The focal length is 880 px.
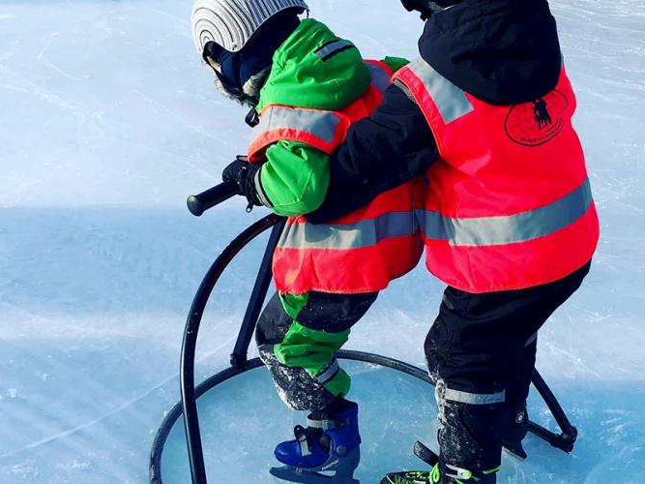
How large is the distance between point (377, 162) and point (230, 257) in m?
0.36

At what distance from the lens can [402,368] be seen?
2121mm

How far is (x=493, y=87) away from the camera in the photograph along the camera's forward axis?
126 cm

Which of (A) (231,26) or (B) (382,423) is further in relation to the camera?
(B) (382,423)

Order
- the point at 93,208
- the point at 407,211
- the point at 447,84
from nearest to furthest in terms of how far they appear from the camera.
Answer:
1. the point at 447,84
2. the point at 407,211
3. the point at 93,208

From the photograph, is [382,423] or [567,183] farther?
[382,423]

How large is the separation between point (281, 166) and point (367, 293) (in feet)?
1.05

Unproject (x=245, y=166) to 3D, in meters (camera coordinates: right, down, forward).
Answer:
(-0.13, -0.12, 1.46)

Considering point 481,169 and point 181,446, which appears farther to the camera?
point 181,446

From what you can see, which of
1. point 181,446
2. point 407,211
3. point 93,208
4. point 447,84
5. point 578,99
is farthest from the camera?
point 578,99

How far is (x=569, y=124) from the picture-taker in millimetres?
1412

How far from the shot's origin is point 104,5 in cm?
449

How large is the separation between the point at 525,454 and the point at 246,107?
211 cm

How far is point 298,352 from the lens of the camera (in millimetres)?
1667

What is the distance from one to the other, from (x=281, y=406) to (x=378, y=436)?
237mm

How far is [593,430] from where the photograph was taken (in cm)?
199

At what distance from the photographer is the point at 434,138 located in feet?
4.30

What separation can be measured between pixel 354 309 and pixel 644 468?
81 cm

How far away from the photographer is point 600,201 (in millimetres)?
2908

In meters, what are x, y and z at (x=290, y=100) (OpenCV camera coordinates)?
(-0.05, -0.22, 1.39)

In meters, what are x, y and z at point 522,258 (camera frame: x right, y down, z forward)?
(0.32, 0.03, 1.39)

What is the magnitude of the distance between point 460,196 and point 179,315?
3.63ft

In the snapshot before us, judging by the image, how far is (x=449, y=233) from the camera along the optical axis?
4.71ft
